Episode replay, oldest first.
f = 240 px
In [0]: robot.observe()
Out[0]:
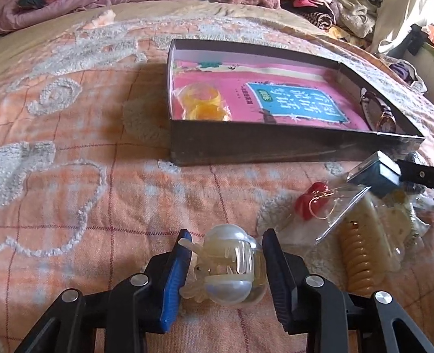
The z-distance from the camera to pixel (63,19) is 79 centimetres.
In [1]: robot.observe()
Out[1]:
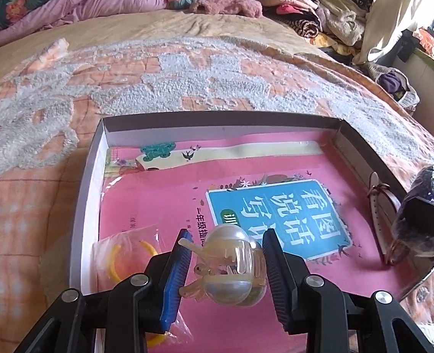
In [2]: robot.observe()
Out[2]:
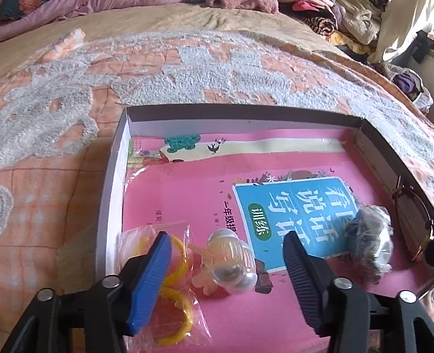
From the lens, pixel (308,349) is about 12 centimetres away.
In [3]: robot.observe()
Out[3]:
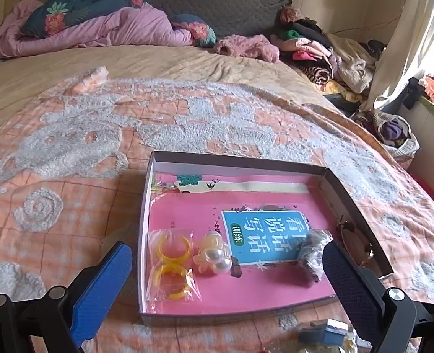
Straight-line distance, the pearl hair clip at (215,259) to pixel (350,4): 269 centimetres.
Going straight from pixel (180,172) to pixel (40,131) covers 32 centimetres.
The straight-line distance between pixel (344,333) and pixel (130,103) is 58 centimetres.
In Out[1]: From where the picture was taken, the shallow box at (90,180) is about 17 centimetres away.
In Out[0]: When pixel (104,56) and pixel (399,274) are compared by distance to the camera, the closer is pixel (399,274).
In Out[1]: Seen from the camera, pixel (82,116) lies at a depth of 27 centimetres.
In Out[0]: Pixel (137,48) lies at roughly 36 centimetres from the camera.
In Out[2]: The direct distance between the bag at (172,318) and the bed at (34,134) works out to 26 centimetres.
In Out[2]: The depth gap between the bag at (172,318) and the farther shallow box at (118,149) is 7 centimetres.
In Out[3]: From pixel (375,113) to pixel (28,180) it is 186 centimetres.
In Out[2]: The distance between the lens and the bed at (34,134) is 22 centimetres.
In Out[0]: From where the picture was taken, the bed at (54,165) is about 16 centimetres away.
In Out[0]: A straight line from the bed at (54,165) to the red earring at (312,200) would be 20 centimetres long.
